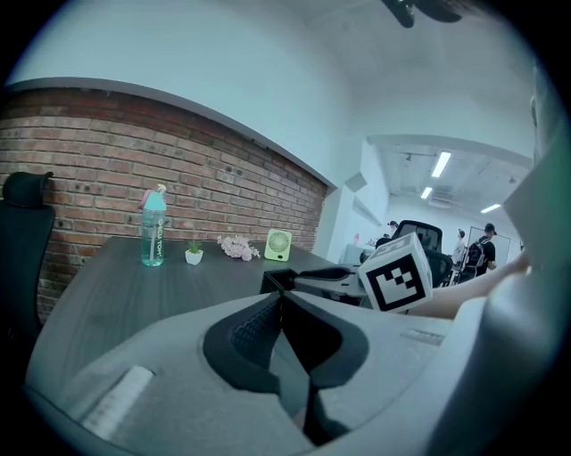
What's the distance from my viewpoint to the pen holder at pixel x=274, y=280 in mm?
294 mm
i need the depth for the surface at x=226, y=147
Answer in mm.
681 mm
Depth reading at the surface at x=175, y=271 in mm?
371 mm
Give the depth of the surface at x=319, y=304 relative to the camera. Answer in mm.
87 mm
Can you tell how far the surface at x=231, y=156 is from the camera in mm?
719 mm
Estimate the true distance between the pen holder at pixel x=274, y=280 and the surface at x=319, y=304. Answer in mm.
224 mm
